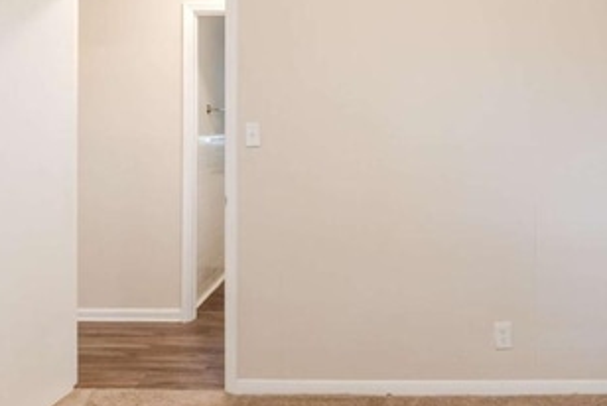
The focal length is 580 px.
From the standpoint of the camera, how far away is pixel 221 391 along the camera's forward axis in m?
2.98

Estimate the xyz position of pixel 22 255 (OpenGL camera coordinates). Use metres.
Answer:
(-1.15, -0.20, -2.57)

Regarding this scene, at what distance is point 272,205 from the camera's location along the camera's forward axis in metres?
2.81

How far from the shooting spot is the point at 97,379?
321 centimetres

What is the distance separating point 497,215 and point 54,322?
2096 mm

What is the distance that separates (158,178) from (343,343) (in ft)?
6.12

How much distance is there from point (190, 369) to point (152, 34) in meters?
2.13

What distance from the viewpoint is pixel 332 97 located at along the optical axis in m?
2.72

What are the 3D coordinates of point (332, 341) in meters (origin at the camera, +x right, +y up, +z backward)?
(0.15, -0.65, -2.86)

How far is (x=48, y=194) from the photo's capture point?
2700 mm

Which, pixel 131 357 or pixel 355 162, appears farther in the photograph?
pixel 131 357

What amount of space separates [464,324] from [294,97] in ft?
4.40

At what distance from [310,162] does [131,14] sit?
1957mm

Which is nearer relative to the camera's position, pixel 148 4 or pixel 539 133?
pixel 539 133

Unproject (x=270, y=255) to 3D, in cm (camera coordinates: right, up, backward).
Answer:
(-14, -24, -284)

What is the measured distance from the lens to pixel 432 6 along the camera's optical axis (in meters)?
2.63

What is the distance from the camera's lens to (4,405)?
2534 mm

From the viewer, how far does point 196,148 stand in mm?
4079

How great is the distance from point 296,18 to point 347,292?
1.32 m

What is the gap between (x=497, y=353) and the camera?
279cm

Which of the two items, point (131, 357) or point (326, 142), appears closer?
point (326, 142)
